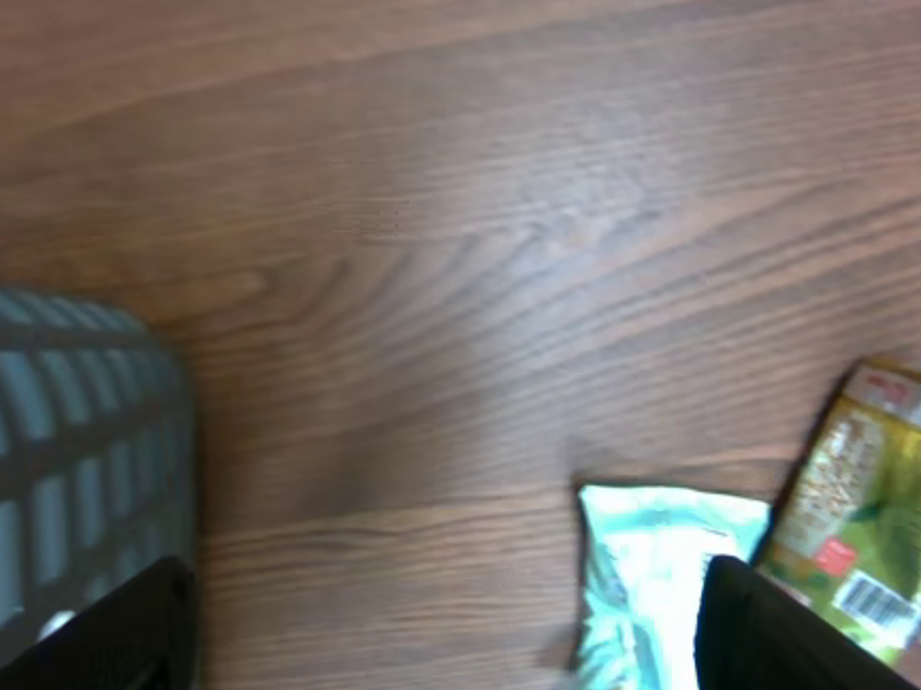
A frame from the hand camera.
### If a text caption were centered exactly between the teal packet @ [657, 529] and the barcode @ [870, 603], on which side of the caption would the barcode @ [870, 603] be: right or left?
right

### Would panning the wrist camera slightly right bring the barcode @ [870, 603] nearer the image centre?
yes

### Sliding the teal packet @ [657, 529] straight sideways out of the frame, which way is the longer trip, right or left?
left

